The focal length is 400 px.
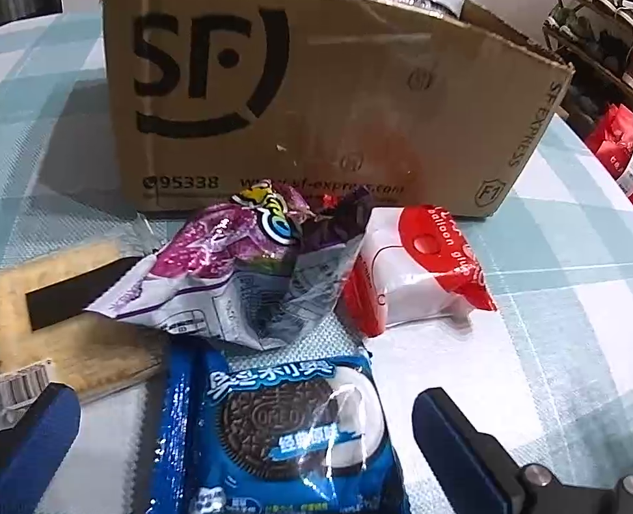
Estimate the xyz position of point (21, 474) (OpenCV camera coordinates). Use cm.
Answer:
(-6.1, 4.7, 5.8)

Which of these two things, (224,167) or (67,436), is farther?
(224,167)

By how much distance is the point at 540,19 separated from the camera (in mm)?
1836

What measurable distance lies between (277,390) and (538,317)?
174mm

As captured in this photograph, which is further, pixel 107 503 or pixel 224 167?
pixel 224 167

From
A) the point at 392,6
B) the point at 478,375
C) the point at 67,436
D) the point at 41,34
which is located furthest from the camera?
the point at 41,34

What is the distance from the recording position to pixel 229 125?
0.16 m

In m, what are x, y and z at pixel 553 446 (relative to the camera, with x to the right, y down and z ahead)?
(0.124, 0.091, 0.159)

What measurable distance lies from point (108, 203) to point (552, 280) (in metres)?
0.28

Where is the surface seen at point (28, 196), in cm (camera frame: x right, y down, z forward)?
(-16.5, -3.8, 18.7)

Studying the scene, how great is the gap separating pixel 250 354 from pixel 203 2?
0.14 m

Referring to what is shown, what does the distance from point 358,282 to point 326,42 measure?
0.10m

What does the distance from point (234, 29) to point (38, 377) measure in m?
0.15

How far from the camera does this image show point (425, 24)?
13.8 cm

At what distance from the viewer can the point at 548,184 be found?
32.2cm

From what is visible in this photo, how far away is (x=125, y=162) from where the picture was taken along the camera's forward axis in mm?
163

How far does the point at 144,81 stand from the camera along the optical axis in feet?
0.44

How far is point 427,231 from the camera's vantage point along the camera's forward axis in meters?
0.20

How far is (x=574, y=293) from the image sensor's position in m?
0.23

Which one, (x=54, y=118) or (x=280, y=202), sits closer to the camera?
(x=280, y=202)

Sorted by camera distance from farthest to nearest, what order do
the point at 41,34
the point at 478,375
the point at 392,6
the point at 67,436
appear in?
the point at 41,34 > the point at 478,375 > the point at 392,6 > the point at 67,436

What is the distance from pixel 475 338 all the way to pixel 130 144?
0.626 ft

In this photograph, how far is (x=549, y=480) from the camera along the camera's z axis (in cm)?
6.6
